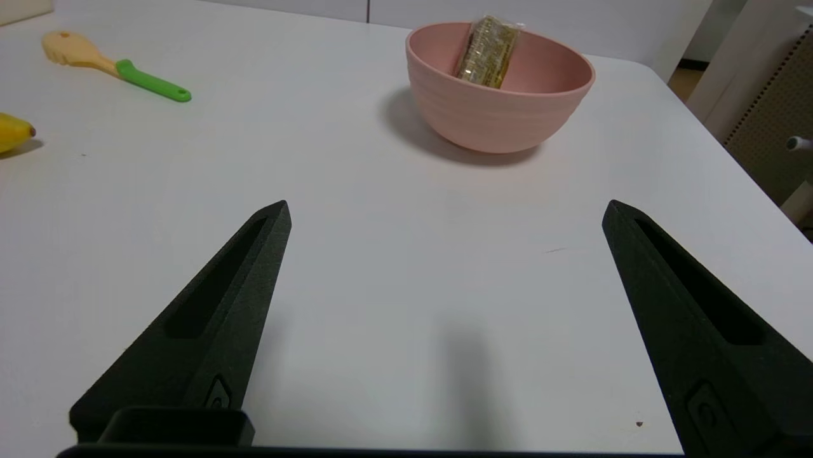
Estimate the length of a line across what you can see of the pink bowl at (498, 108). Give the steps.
Actual span ≈ 12.7 cm
Edges: (409, 76), (579, 103)
Apparent span = √((579 - 409)² + (103 - 76)²) = 172 px
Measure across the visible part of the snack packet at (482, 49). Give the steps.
Actual span ≈ 3.8 cm
Edges: (467, 44), (510, 58)
Apparent span = √((510 - 467)² + (58 - 44)²) = 45 px
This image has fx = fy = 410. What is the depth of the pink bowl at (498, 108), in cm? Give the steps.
Distance from the camera = focal length × actual span / apparent span = 410 × 12.7 / 172 = 30.3 cm
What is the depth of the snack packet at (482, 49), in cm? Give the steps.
Distance from the camera = focal length × actual span / apparent span = 410 × 3.8 / 45 = 34.6 cm
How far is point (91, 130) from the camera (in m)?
0.320
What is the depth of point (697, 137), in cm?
41.8
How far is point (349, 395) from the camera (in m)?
0.188
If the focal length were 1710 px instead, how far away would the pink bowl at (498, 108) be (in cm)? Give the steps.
Distance from the camera = focal length × actual span / apparent span = 1710 × 12.7 / 172 = 126.3 cm
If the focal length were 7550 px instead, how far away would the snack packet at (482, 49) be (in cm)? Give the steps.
Distance from the camera = focal length × actual span / apparent span = 7550 × 3.8 / 45 = 637.6 cm
